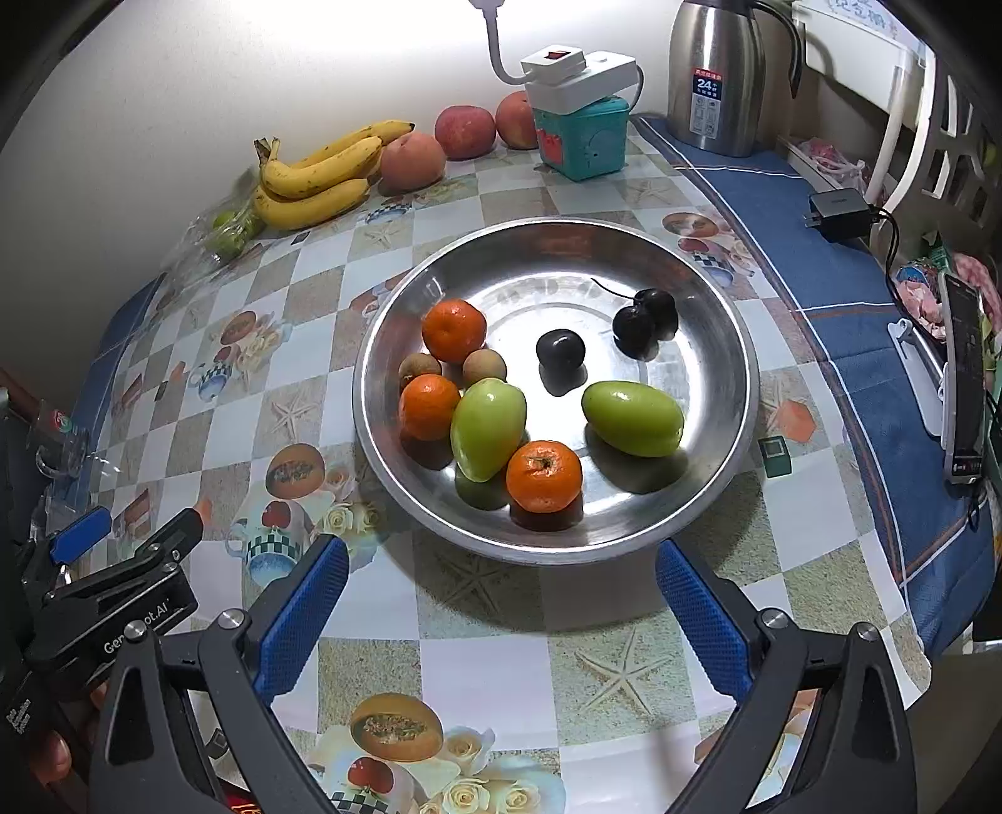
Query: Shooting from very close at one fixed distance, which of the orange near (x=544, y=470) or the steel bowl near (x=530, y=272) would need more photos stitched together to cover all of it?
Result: The steel bowl
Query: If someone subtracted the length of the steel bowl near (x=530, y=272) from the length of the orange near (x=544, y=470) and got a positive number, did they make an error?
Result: Yes
